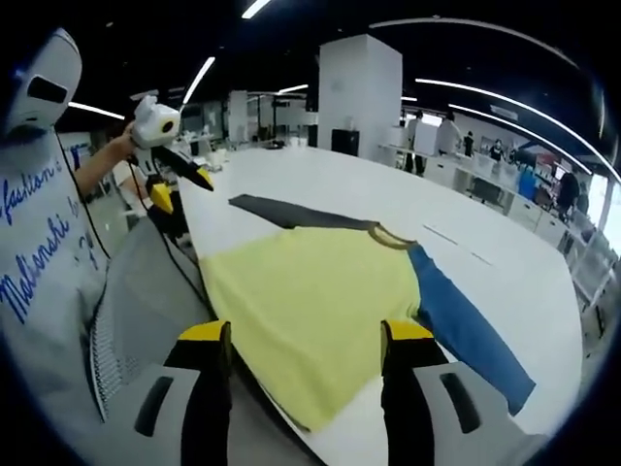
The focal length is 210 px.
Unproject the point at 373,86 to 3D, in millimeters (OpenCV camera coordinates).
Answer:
(973, -2158, 2333)

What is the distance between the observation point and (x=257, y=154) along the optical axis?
4.680 ft

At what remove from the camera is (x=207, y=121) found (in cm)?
484.2

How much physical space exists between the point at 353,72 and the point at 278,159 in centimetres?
240.9

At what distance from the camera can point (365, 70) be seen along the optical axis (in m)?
2.182

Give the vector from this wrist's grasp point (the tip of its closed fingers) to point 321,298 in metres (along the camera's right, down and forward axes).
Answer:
(0.013, 0.051, 0.200)

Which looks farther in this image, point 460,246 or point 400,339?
point 460,246

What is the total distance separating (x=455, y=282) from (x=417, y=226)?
9.23 inches

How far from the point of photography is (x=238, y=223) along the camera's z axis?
0.539 metres

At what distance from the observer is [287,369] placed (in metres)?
0.219

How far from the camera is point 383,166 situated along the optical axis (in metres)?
1.191

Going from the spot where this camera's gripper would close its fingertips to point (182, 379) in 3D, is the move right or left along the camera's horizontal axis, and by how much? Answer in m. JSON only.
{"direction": "left", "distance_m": 0.057}

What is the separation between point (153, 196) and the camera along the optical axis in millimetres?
235

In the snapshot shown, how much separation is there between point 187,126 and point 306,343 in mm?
6517

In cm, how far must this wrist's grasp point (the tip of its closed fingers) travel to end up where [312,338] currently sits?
16.3

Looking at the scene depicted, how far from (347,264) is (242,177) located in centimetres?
72.9

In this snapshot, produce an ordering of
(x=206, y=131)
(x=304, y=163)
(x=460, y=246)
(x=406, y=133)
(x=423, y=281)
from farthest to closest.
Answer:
(x=206, y=131)
(x=406, y=133)
(x=304, y=163)
(x=460, y=246)
(x=423, y=281)

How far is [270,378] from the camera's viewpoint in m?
0.206

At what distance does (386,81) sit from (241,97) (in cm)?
421.4

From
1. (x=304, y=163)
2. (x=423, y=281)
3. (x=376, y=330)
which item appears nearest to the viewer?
(x=376, y=330)

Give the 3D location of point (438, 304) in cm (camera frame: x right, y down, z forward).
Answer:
(23.6, 12.6, 29.9)

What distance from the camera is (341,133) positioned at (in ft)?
8.918

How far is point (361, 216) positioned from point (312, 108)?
3.531 meters

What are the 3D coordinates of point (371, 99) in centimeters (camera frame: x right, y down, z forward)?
(93.9, -196.2, 242.6)

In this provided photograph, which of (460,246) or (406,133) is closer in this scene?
(460,246)

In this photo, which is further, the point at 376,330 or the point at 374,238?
the point at 374,238

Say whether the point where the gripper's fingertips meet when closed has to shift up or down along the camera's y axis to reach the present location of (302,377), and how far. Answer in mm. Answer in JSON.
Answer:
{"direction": "down", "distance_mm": 121}
